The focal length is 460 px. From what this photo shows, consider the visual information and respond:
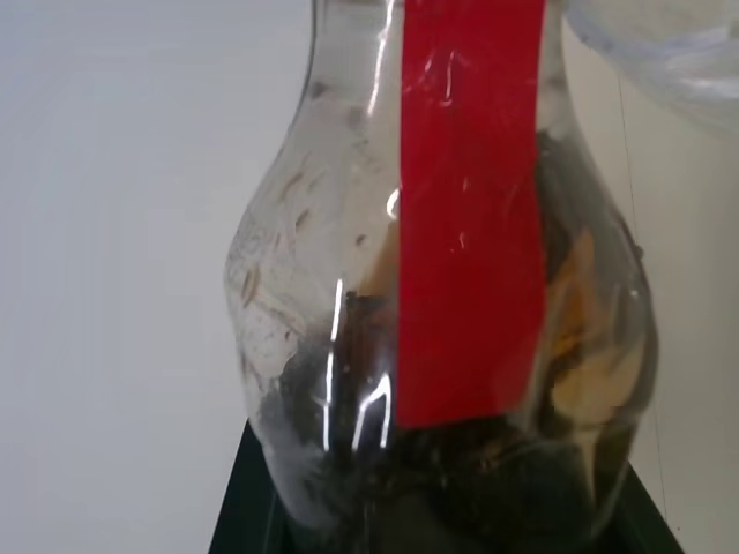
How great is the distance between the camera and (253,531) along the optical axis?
6.2 cm

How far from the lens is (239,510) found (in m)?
0.062

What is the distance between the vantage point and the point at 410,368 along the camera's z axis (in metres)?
0.085

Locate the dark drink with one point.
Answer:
(463, 486)

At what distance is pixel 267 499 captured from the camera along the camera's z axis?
6.2 centimetres
